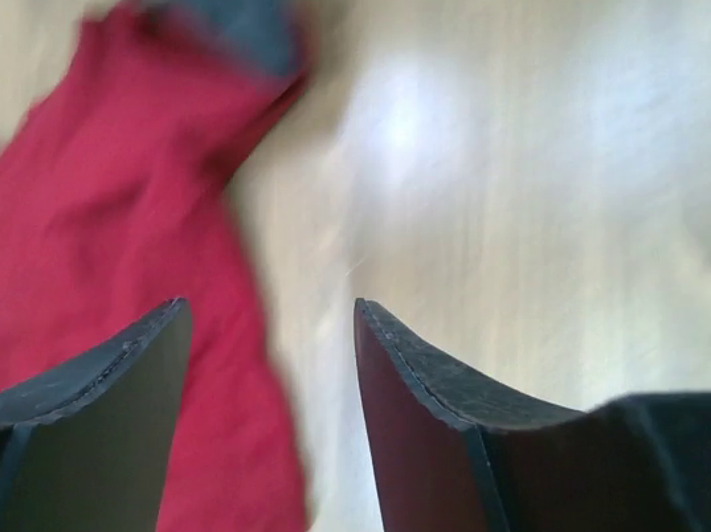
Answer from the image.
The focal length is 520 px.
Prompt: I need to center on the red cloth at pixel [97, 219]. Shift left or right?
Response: Left.

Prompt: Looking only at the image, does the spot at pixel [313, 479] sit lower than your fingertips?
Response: Yes.

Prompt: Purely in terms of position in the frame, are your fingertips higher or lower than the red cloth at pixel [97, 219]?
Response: Lower.

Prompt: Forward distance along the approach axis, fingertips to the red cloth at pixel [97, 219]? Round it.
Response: Roughly 13 cm.

